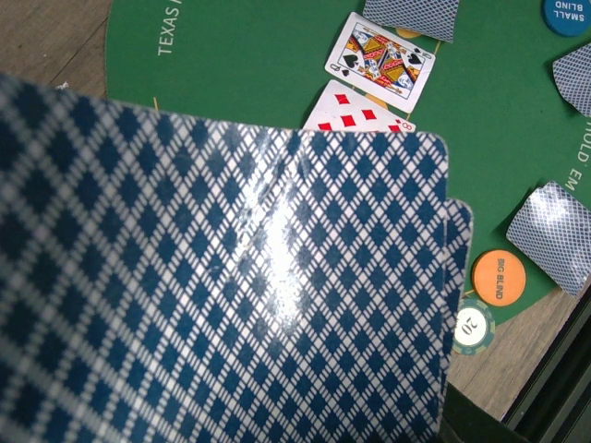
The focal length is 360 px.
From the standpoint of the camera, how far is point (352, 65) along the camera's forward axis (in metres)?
0.31

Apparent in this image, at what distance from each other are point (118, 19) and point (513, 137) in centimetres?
35.6

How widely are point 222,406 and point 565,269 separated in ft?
1.15

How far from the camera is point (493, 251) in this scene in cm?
31.1

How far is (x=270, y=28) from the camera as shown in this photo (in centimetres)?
30.8

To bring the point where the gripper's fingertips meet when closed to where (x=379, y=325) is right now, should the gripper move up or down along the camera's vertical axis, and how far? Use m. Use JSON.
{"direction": "up", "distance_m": 0.019}

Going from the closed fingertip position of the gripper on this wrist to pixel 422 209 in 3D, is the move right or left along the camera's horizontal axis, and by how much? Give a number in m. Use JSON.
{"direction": "right", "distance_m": 0.018}

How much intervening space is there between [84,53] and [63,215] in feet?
1.04

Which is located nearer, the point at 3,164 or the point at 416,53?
the point at 3,164

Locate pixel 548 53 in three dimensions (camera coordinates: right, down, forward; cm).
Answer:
(23.2, -16.0, 33.4)

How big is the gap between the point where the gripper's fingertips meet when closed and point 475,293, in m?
0.27

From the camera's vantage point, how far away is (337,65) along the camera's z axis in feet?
1.01

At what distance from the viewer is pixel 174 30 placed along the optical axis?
299mm

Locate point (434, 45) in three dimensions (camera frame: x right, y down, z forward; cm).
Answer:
(12.1, -16.1, 32.2)

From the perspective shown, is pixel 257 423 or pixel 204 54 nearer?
pixel 257 423

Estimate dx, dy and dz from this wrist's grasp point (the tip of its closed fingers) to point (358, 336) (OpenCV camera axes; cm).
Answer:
(0.9, -1.7, -3.8)

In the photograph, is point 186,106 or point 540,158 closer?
point 186,106

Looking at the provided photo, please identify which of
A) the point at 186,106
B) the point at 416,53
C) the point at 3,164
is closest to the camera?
the point at 3,164

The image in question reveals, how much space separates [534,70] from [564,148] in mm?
77

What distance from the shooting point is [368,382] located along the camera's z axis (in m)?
0.06

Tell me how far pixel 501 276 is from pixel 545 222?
6.1 centimetres

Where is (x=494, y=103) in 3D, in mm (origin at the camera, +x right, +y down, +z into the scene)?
(177, -110, 325)

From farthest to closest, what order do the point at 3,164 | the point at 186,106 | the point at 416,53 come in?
1. the point at 416,53
2. the point at 186,106
3. the point at 3,164

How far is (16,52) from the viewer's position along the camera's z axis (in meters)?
0.29

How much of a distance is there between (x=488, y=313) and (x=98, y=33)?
374 mm

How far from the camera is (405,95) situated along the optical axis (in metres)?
0.31

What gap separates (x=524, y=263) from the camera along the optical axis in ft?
1.03
